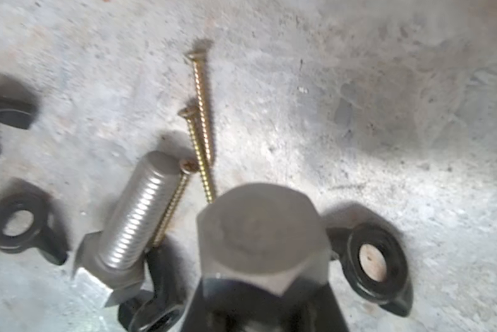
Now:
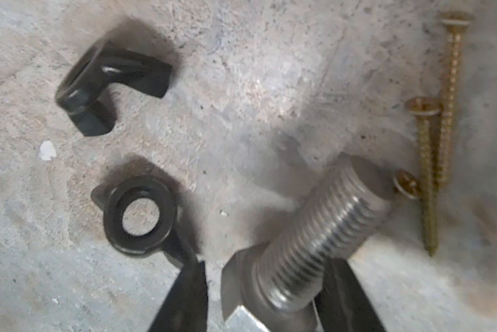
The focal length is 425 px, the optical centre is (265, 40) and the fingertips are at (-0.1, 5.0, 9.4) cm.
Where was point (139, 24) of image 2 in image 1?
[10, 78]
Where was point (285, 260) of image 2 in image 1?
[117, 230]
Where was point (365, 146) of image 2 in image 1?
[165, 144]
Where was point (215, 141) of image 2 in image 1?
[71, 157]
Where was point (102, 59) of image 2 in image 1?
out of view
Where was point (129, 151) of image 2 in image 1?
[11, 176]
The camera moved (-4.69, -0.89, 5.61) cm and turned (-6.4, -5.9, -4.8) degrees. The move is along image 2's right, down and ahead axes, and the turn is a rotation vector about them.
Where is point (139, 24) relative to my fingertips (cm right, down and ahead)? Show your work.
In image 1: (10, 78)
Lens distortion: small
Corrected for the turn = (10, 78) rotated by (6.4, 5.9, 4.8) degrees = (66, 11)
Disparity in x = 66 - 139 = -73 px
Pixels from centre = 66 - 265 = -199 px
Depth = (focal length * move right - pixels from centre * move ahead) / disparity = (425 * (-4.69) - (-199) * 5.61) / (-73) = (-1993.25 - (-1116.39)) / (-73) = -876.86 / (-73) = 12.0 cm
Right of the camera = (x - centre x) * depth / focal length = (139 - 265) * 12.0 / 425 = -3.6 cm
Down from the camera = (y - centre y) * depth / focal length = (24 - 40) * 12.0 / 425 = -0.5 cm
From the fingertips = (right, down, depth) - fingertips = (-3.6, -0.5, 12.0) - (-0.1, 5.0, 9.4) = (-3.5, -5.5, 2.6) cm
Is that point where the fingertips would close? no
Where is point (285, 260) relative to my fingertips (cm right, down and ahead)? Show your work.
In image 1: (117, 230)
Lens distortion: small
Corrected for the turn = (117, 230) rotated by (6.4, 5.9, 4.8) degrees = (157, 161)
Disparity in x = 157 - 285 = -128 px
Pixels from centre = 157 - 265 = -108 px
Depth = (focal length * move right - pixels from centre * move ahead) / disparity = (425 * (-4.69) - (-108) * 5.61) / (-128) = (-1993.25 - (-605.88)) / (-128) = -1387.37 / (-128) = 10.8 cm
Right of the camera ~ 0.5 cm
Down from the camera ~ 5.2 cm
From the fingertips = (right, down, depth) - fingertips = (0.5, 5.2, 10.8) - (-0.1, 5.0, 9.4) = (0.6, 0.2, 1.4) cm
Is that point where the fingertips would close? maybe
